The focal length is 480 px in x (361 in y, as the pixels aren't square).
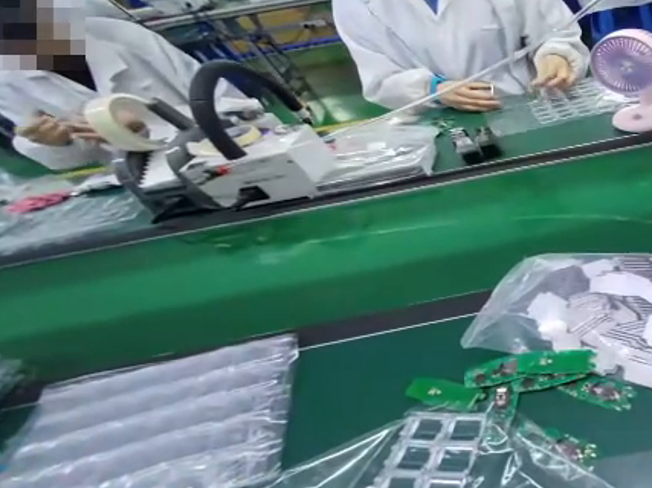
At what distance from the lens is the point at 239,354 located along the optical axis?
0.614m

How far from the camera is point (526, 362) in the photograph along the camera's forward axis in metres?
0.428

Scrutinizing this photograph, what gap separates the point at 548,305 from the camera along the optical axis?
18.17 inches

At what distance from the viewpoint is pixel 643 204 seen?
78.5 centimetres

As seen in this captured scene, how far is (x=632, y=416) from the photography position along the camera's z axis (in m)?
0.343

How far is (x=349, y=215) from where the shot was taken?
3.141 feet

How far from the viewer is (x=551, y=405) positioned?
39.2 centimetres

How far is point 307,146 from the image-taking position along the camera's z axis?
0.924 metres

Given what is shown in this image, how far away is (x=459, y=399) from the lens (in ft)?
1.464
